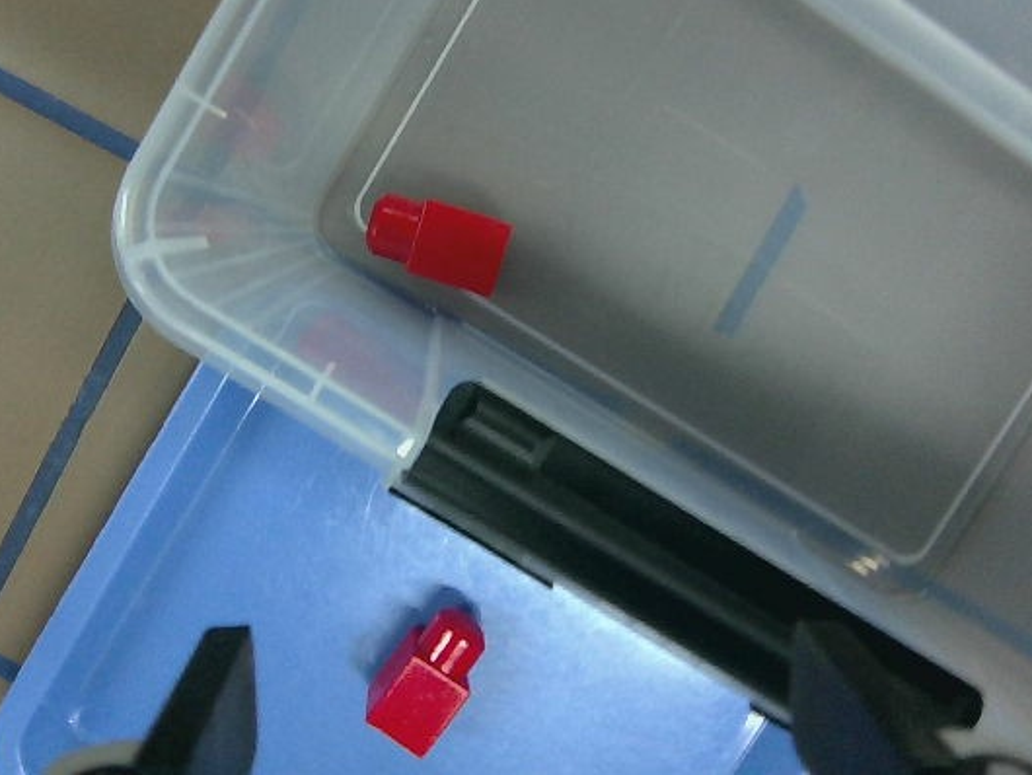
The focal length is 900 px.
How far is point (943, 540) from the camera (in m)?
0.42
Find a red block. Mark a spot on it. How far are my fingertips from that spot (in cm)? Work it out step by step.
Where the fingertips would meet: pixel (528, 635), depth: about 16.0 cm
Red block: pixel (421, 688), depth: about 39.1 cm
Forward = object depth - fingertip depth = 39.1 - 16.0 = 23.1 cm
Right of the fingertips: about -2.9 cm
Down from the fingertips: about 10.7 cm
Distance = sqrt(forward^2 + right^2 + down^2) = sqrt(23.1^2 + (-2.9)^2 + 10.7^2) = 25.6 cm
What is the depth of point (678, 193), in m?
0.40
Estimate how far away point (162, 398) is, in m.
0.41
